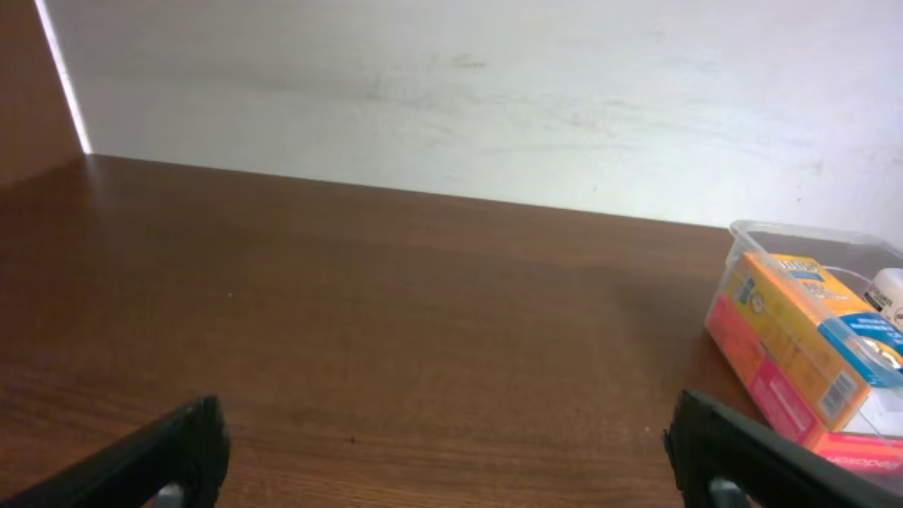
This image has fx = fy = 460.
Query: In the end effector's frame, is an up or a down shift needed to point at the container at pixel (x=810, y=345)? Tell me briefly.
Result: Shift down.
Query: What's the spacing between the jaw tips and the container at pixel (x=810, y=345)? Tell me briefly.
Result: Roughly 31.0 cm.
